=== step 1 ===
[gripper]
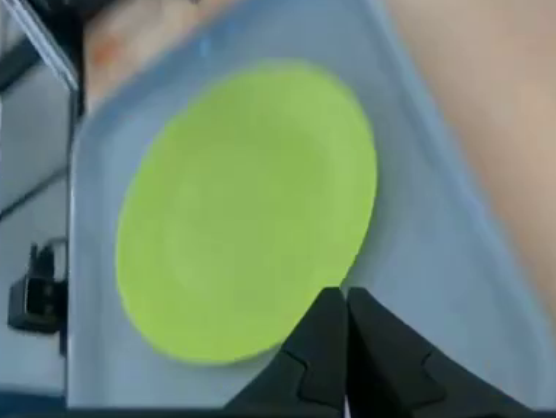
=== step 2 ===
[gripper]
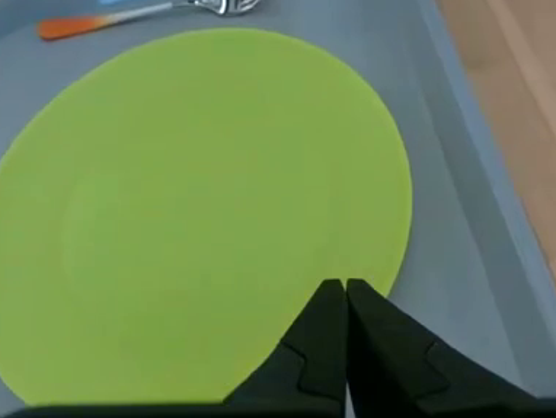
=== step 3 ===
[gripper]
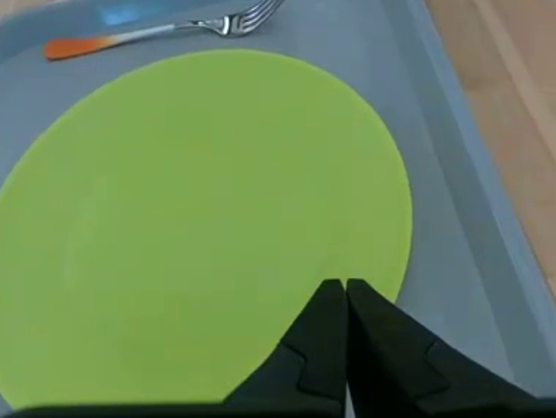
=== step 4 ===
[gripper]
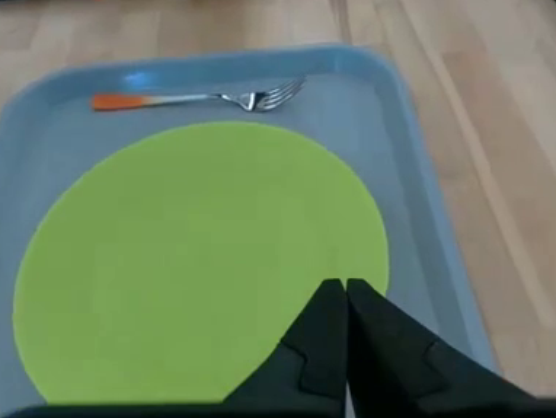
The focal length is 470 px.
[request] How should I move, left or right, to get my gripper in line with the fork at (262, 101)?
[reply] left
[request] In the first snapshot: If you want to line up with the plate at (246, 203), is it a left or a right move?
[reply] left
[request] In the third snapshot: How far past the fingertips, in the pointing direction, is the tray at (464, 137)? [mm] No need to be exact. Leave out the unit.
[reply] 166
